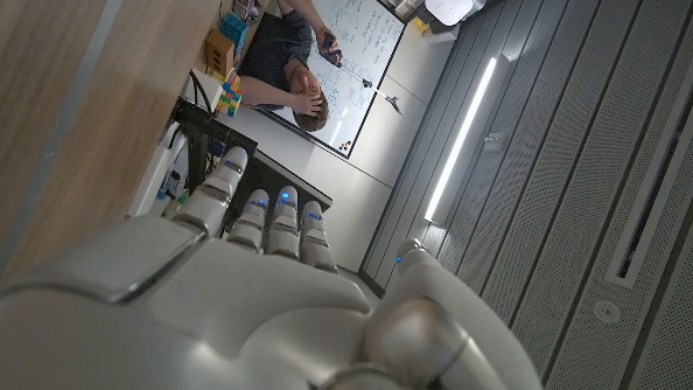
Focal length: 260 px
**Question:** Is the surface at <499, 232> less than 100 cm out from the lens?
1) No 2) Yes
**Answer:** 1

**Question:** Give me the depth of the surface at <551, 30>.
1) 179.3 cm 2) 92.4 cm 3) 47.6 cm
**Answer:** 1

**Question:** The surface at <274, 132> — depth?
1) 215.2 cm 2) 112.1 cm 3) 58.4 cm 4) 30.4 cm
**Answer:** 1

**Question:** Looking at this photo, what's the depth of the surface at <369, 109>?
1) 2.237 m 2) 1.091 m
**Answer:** 1

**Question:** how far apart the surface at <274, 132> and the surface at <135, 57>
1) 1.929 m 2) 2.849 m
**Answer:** 1

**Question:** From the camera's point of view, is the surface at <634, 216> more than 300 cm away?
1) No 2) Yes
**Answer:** 1

